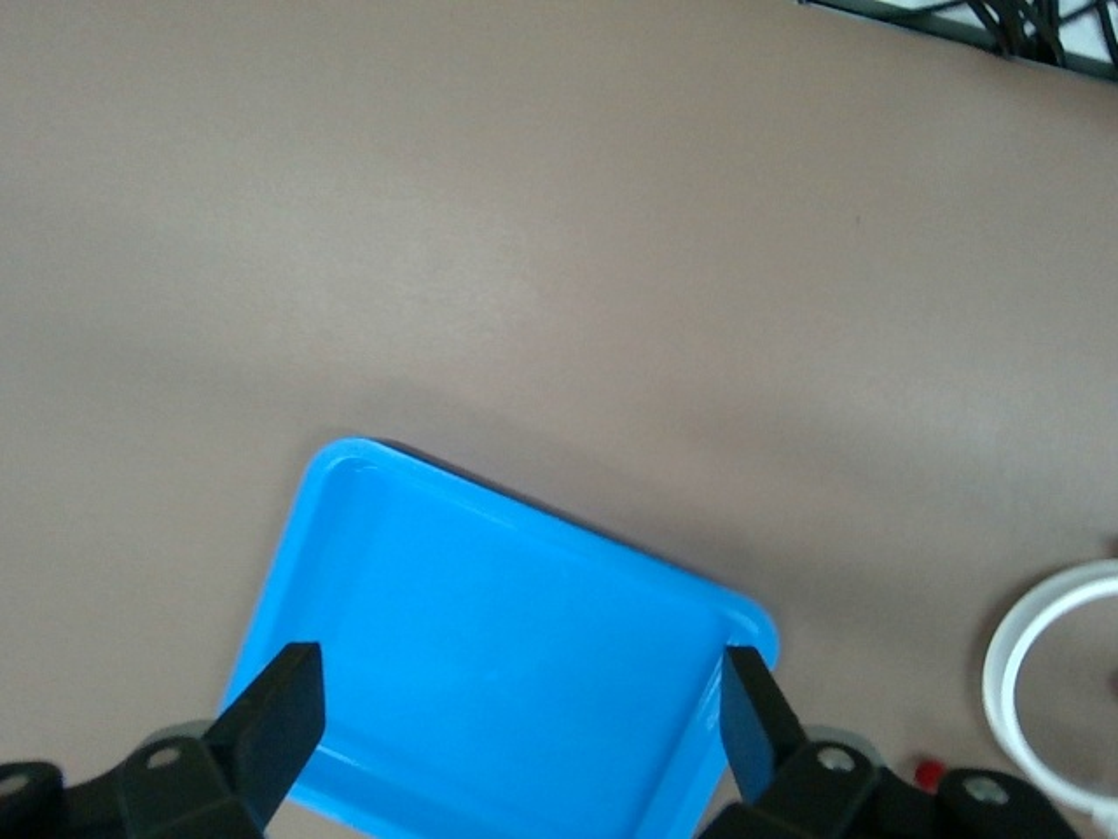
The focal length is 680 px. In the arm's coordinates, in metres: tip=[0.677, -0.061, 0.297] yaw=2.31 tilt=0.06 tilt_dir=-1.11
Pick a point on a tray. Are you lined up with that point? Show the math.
Tray: at (509, 612)
Where the gripper would land: (577, 486)
Offset right in the image ≈ -0.050 m
Offset up in the image ≈ -0.089 m
Image right, in the arm's axes = (cos(yaw), sin(yaw)) = (cos(2.31), sin(2.31)) = (-0.674, 0.739)
Image up, in the arm's axes = (-sin(yaw), cos(yaw)) = (-0.739, -0.674)
Move = offset right * image right + offset up * image up = -0.050 * (-0.674, 0.739) + (-0.089) * (-0.739, -0.674) = (0.099, 0.023) m
New position = tip + move = (0.677, -0.061) + (0.099, 0.023) = (0.776, -0.038) m
Length of the move = sqrt(0.099^2 + 0.023^2) = 0.102 m
Lined up (within 0.02 m)? 0.102 >= 0.02, so no
